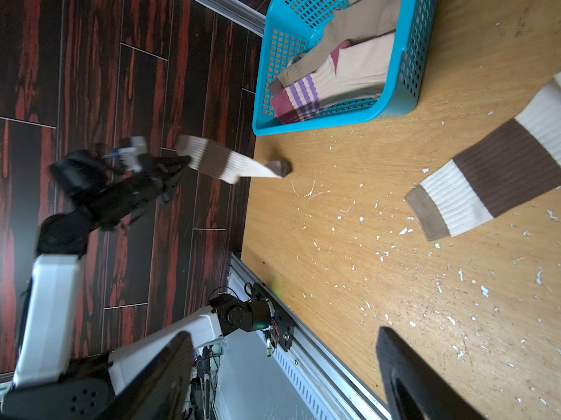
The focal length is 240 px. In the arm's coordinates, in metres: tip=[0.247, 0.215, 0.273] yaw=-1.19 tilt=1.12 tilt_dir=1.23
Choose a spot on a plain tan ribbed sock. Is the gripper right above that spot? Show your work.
Plain tan ribbed sock: pixel (369, 18)
Spot straight below the gripper: (503, 291)
Offset right in the picture ≈ -0.095 m
Offset up in the picture ≈ 0.358 m
Picture right, in the arm's axes = (cos(yaw), sin(yaw)) = (cos(-1.19), sin(-1.19)) = (0.372, -0.928)
Picture up, in the arm's axes = (-sin(yaw), cos(yaw)) = (0.928, 0.372)
Move = offset right × picture right + offset up × picture up = -0.095 × (0.372, -0.928) + 0.358 × (0.928, 0.372) = (0.297, 0.221) m
New position = tip + move = (0.247, 0.215) + (0.297, 0.221) = (0.544, 0.436) m
Distance to move = √(0.297² + 0.221²) = 0.370 m
Lined up (within 0.02 m)? 0.370 ≥ 0.02, so no
